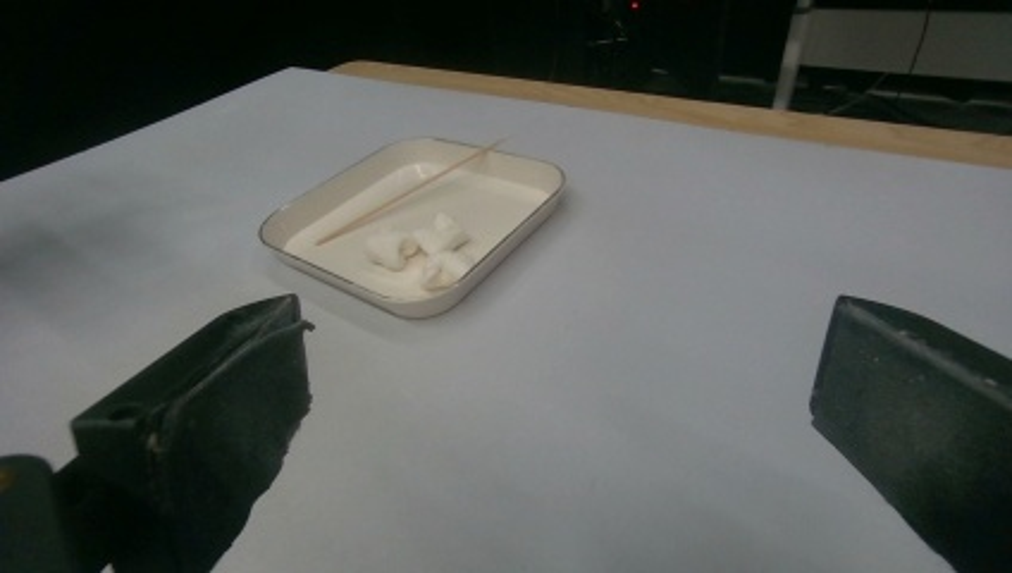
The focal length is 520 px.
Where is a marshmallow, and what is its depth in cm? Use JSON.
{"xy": [392, 244], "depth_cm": 29.6}
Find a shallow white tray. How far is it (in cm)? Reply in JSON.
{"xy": [500, 194], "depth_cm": 34.4}
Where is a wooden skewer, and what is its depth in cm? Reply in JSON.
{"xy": [418, 185], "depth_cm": 36.7}
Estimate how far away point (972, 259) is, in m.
0.248
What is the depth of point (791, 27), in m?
1.417
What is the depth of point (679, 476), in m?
0.182
